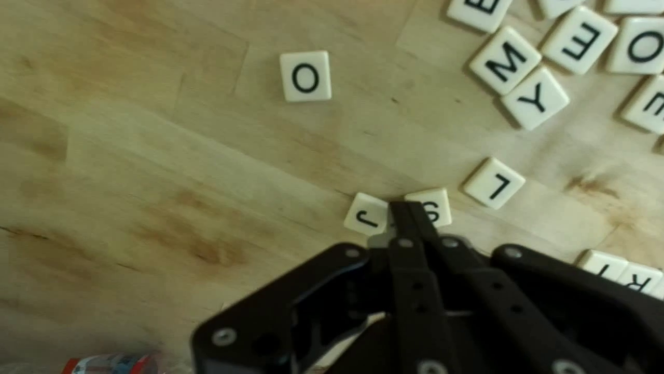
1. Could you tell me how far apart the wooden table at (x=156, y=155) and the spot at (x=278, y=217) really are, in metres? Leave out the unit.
0.064
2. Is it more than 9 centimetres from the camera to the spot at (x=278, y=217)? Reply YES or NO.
YES
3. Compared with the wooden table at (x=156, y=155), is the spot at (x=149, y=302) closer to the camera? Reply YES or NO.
NO
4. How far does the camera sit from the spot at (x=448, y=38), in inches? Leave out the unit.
5.6
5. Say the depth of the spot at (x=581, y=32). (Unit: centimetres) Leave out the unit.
13.5
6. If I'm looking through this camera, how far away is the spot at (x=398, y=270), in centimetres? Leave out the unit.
10.4
